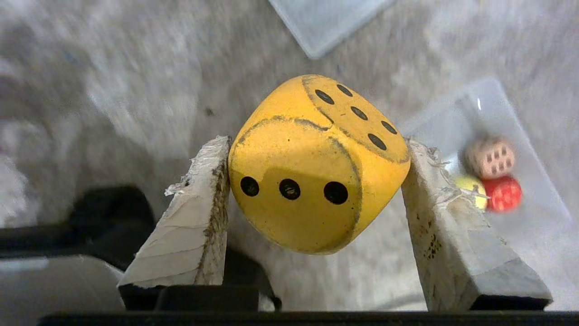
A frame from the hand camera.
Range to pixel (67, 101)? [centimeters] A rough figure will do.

49 centimeters.

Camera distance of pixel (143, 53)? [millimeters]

461 millimeters.

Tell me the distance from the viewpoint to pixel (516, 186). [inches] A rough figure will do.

17 inches.

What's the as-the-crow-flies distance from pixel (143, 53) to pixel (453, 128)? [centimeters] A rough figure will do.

51 centimeters.

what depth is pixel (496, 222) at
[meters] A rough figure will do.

0.50 meters.

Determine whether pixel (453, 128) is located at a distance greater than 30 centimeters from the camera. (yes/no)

Yes.

